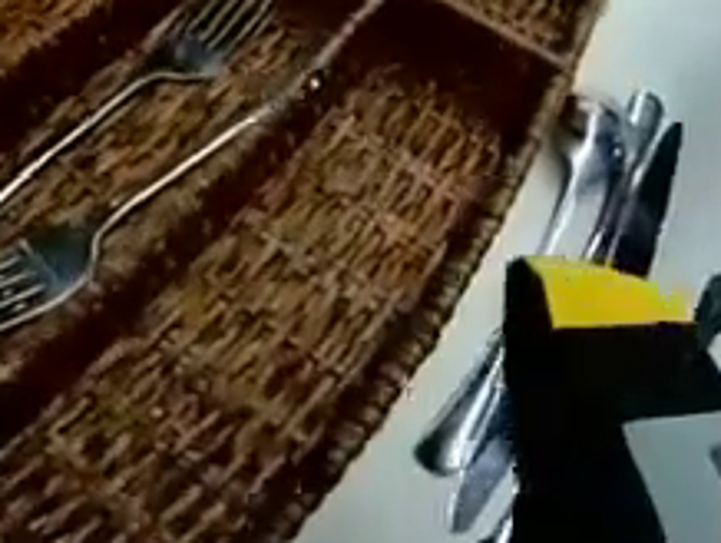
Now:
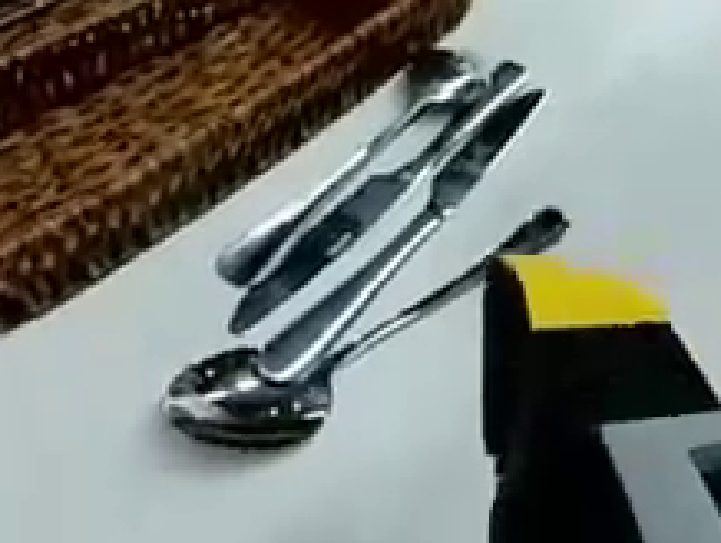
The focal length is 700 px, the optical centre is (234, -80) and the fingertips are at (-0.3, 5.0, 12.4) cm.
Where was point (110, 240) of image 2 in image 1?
[295, 480]
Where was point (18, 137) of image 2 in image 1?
[122, 347]
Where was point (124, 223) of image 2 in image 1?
[307, 453]
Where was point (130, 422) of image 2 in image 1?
out of view
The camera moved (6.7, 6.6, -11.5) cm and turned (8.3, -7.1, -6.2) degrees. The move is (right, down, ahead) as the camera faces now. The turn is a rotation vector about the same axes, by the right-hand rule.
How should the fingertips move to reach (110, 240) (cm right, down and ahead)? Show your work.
In image 1: (295, 480)
Lens distortion: too large to triangulate
Depth ≈ 23.4 cm
Right of the camera ≈ -4.5 cm
Down from the camera ≈ 11.6 cm
From the fingertips = (right, down, depth) - fingertips = (-4.5, 11.6, 23.4) - (-0.3, 5.0, 12.4) = (-4.2, 6.6, 11.0) cm
Between the fingers? no
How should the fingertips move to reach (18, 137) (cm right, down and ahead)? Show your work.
In image 1: (122, 347)
Lens distortion: too large to triangulate
Depth ≈ 29.4 cm
Right of the camera ≈ -9.7 cm
Down from the camera ≈ 9.7 cm
From the fingertips = (right, down, depth) - fingertips = (-9.7, 9.7, 29.4) - (-0.3, 5.0, 12.4) = (-9.4, 4.7, 17.0) cm
Between the fingers? no
